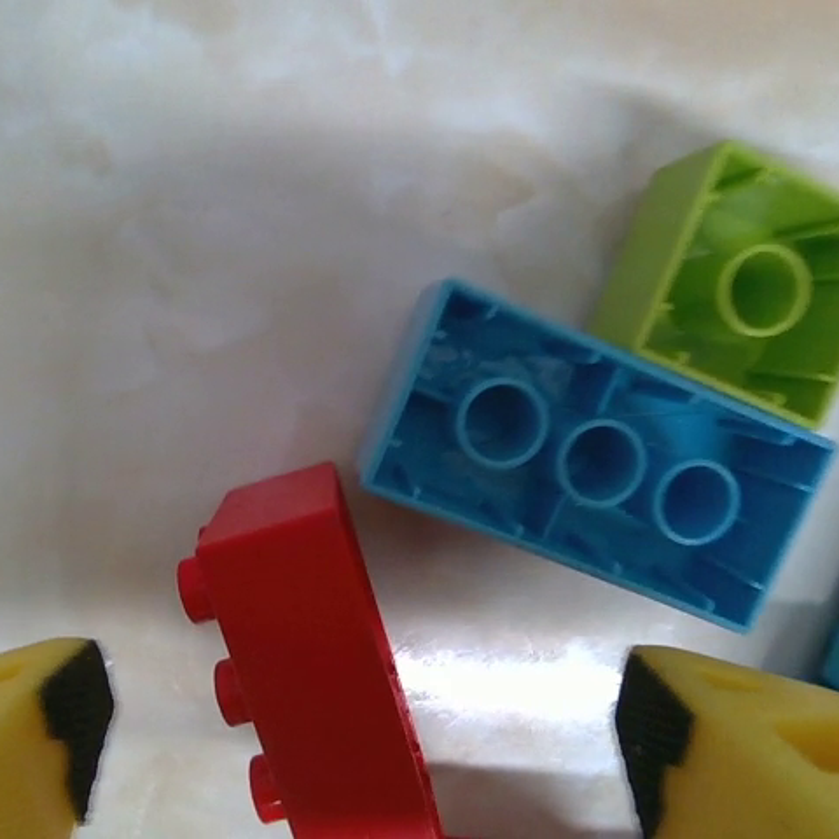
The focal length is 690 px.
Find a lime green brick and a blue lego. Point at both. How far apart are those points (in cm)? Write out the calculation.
Lime green brick: at (754, 270), depth ≈ 10.4 cm
Blue lego: at (520, 429), depth ≈ 10.1 cm
Gap in the image plane ≈ 4.4 cm
Depth gap = 10.4 - 10.1 = 0.3 cm
Straight-line distance = √(gap in the image plane² + depth gap²) = √(4.4² + 0.3²) = 4.4 cm
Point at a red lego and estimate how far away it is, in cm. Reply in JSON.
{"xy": [275, 568], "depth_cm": 8.6}
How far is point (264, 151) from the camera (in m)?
0.111
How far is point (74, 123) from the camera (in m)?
0.108
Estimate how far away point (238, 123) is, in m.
0.110
